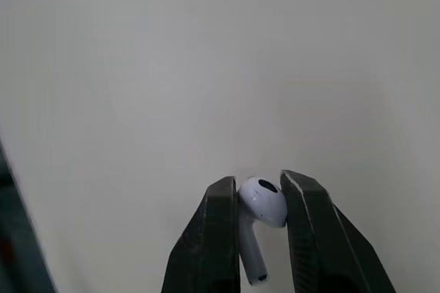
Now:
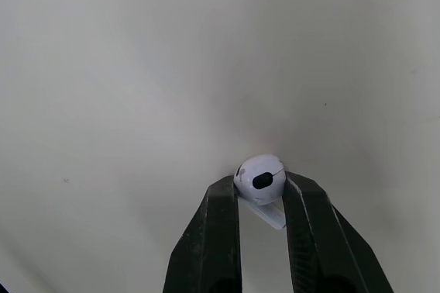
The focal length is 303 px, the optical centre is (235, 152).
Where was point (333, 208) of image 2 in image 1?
on the gripper
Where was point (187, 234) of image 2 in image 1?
on the gripper
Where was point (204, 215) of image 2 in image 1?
on the gripper
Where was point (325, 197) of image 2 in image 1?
on the gripper
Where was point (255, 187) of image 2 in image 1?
moved
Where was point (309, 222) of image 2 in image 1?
on the gripper
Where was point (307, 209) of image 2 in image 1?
on the gripper
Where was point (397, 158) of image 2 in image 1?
out of view
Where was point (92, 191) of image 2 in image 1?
out of view
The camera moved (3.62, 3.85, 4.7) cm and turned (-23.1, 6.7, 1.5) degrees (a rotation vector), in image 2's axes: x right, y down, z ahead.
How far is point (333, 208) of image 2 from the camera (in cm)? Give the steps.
Match in image 1: it moves with the camera, so can't triangulate
Depth by eye ≈ 7.4 cm
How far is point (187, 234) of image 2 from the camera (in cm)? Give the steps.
Match in image 1: it moves with the camera, so can't triangulate
Depth by eye ≈ 7.1 cm
